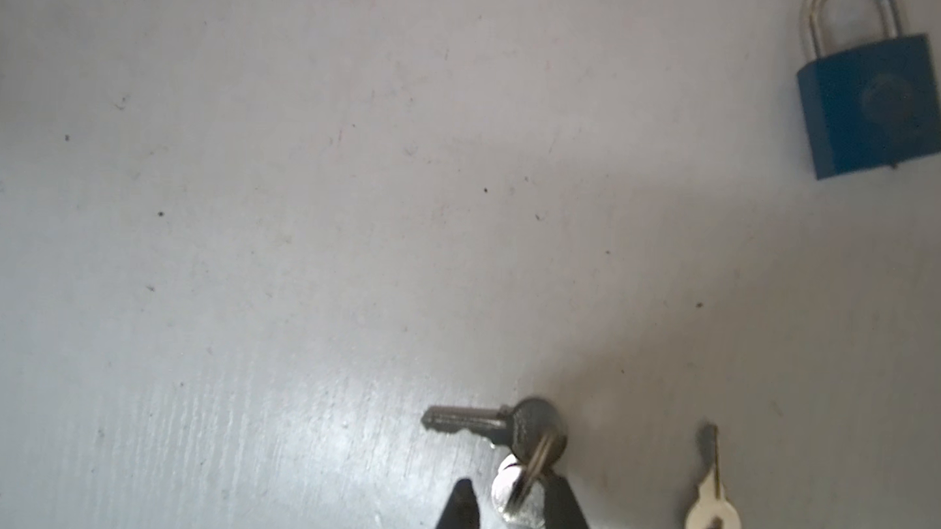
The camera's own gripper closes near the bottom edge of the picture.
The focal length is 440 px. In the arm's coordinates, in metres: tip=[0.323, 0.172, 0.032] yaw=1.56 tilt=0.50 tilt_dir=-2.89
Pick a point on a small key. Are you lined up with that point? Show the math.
Small key: pixel (511, 427)
Where the gripper would land: (517, 460)
Offset right in the picture ≈ -0.002 m
Offset up in the picture ≈ 0.007 m
Picture right, in the arm's axes = (cos(yaw), sin(yaw)) = (cos(1.56), sin(1.56)) = (0.011, 1.000)
Picture up, in the arm's axes = (-sin(yaw), cos(yaw)) = (-1.000, 0.011)
Move = offset right × picture right + offset up × picture up = -0.002 × (0.011, 1.000) + 0.007 × (-1.000, 0.011) = (-0.007, -0.002) m
New position = tip + move = (0.323, 0.172) + (-0.007, -0.002) = (0.316, 0.170) m
Distance to move = √((-0.007)² + (-0.002)²) = 0.007 m
Lined up (within 0.02 m)? 0.007 < 0.02, so yes
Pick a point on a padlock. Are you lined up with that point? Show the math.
Padlock: pixel (868, 87)
Where the gripper would land: (517, 460)
Offset right in the picture ≈ 0.077 m
Offset up in the picture ≈ 0.084 m
Picture right, in the arm's axes = (cos(yaw), sin(yaw)) = (cos(1.56), sin(1.56)) = (0.011, 1.000)
Picture up, in the arm's axes = (-sin(yaw), cos(yaw)) = (-1.000, 0.011)
Move = offset right × picture right + offset up × picture up = 0.077 × (0.011, 1.000) + 0.084 × (-1.000, 0.011) = (-0.083, 0.078) m
New position = tip + move = (0.323, 0.172) + (-0.083, 0.078) = (0.240, 0.250) m
Distance to move = √((-0.083)² + 0.078²) = 0.114 m
Lined up (within 0.02 m)? 0.114 ≥ 0.02, so no
